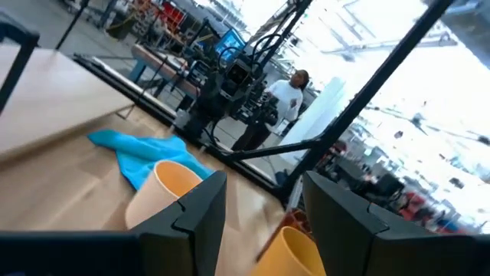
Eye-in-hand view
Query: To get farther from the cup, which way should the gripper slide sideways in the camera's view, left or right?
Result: Right.
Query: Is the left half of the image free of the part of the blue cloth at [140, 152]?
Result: No.
